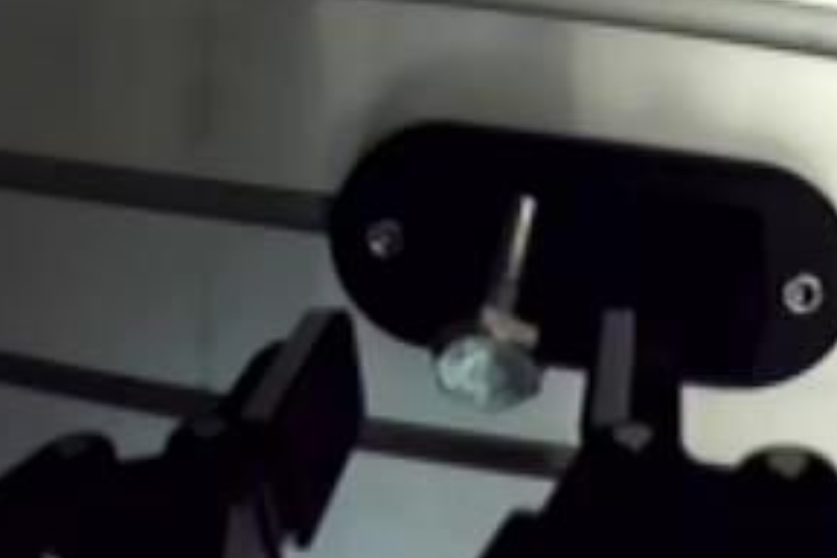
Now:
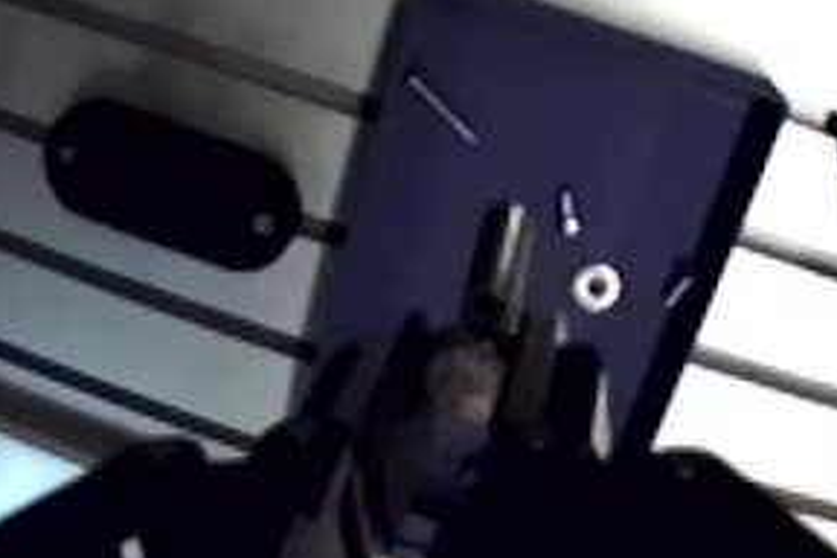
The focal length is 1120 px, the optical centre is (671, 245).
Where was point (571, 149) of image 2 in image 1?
out of view
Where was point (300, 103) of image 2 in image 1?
[824, 65]
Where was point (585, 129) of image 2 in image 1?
out of view
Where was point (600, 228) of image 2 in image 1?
out of view
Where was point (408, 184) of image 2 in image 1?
out of view
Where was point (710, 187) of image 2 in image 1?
out of view
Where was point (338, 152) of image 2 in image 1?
out of view
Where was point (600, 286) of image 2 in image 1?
out of view
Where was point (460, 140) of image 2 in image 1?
out of view
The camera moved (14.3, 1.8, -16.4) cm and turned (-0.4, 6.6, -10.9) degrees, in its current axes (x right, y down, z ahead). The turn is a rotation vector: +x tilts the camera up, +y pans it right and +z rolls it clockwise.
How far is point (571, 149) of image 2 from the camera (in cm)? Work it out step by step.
Same point in image 1: out of view, so can't triangulate
Depth by eye: about 38.3 cm
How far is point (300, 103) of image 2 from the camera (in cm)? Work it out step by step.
Same point in image 1: (824, 65)
Lens distortion: too large to triangulate
Depth by eye: about 37.8 cm
